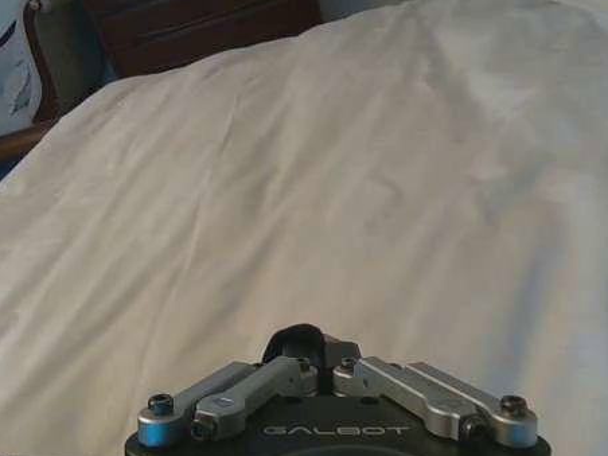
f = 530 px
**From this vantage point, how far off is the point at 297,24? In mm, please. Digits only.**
2626

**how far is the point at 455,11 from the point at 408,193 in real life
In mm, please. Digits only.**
655

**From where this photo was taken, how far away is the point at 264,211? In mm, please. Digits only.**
606

